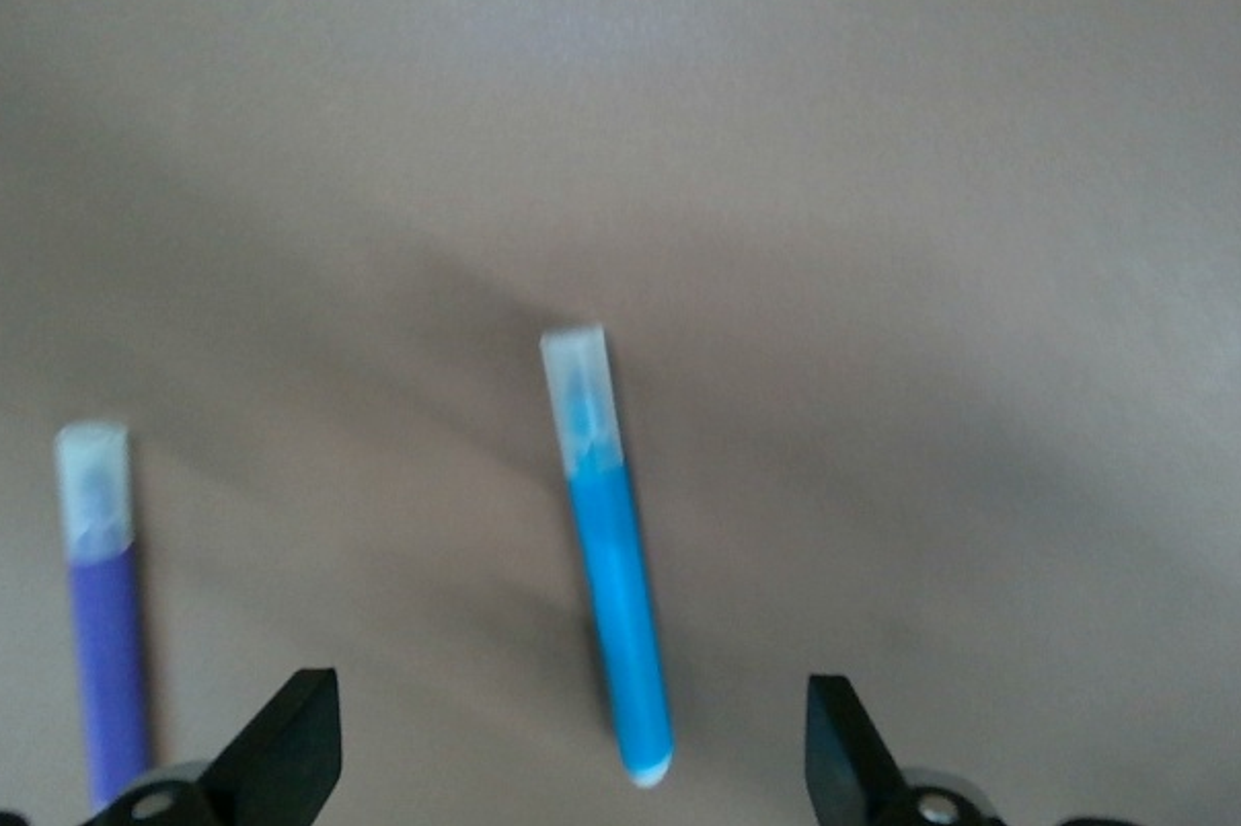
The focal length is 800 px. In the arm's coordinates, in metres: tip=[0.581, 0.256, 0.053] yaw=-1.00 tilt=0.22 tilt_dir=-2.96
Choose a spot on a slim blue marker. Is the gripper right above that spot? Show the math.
Slim blue marker: at (91, 446)
Where the gripper would land: (606, 569)
Error right in the picture ≈ -0.140 m
Error up in the picture ≈ 0.033 m
Picture right, in the arm's axes = (cos(yaw), sin(yaw)) = (cos(-1.00), sin(-1.00)) = (0.540, -0.841)
Picture up, in the arm's axes = (-sin(yaw), cos(yaw)) = (0.841, 0.540)
Move = error right × picture right + error up × picture up = -0.140 × (0.540, -0.841) + 0.033 × (0.841, 0.540) = (-0.048, 0.136) m
Goal = tip + move = (0.581, 0.256) + (-0.048, 0.136) = (0.533, 0.392) m
Length of the move = √((-0.048)² + 0.136²) = 0.144 m
Lined up (within 0.02 m)? 0.144 ≥ 0.02, so no
